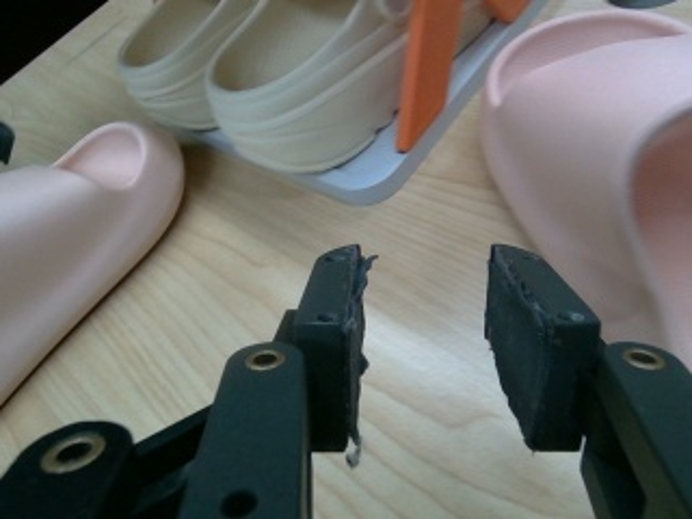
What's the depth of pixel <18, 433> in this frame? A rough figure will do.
Roughly 246 millimeters
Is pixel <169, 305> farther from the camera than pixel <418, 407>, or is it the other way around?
Pixel <169, 305>
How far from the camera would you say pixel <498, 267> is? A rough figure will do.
Roughly 95 millimeters
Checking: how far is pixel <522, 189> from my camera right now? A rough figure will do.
Roughly 184 millimeters
